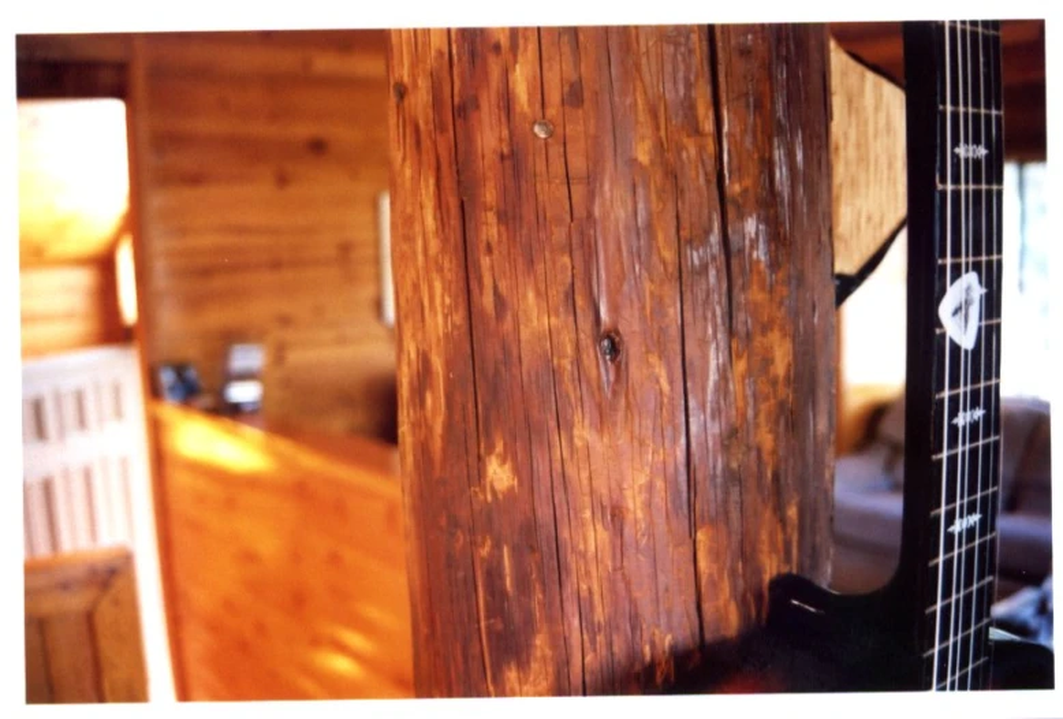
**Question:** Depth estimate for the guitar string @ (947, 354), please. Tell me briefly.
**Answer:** About 0.656 metres.

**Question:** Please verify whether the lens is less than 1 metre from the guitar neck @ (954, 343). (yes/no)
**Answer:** yes

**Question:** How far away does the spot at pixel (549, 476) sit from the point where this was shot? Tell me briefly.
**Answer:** 0.637 metres from the camera.

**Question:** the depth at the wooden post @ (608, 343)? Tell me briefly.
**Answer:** About 0.626 metres.

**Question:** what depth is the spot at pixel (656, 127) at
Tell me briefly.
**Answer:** I'd estimate 0.618 metres.

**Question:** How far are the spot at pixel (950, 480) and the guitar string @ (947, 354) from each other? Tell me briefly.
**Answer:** It comes to 0.058 metres.

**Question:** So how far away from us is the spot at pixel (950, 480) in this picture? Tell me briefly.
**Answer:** I'd say 0.669 metres.

